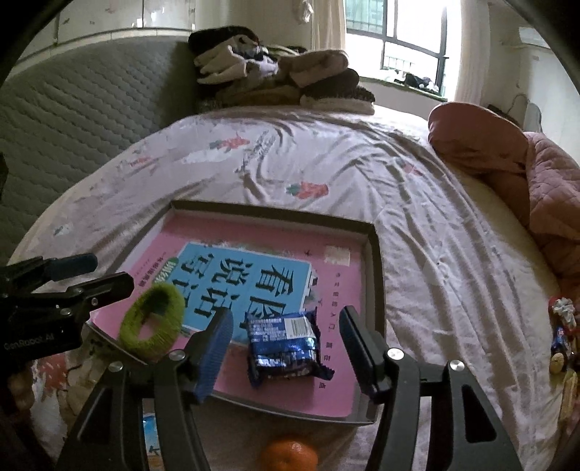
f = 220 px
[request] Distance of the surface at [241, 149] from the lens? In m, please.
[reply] Approximately 0.484 m.
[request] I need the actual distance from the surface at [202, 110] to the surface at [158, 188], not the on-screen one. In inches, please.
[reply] Approximately 36.8 in.
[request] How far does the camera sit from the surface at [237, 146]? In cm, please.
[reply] About 49.6 cm.
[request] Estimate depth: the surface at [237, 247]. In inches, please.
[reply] I'd say 10.7 in.
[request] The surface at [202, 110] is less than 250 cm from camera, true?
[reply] Yes.
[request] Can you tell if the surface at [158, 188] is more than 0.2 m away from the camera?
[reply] Yes.
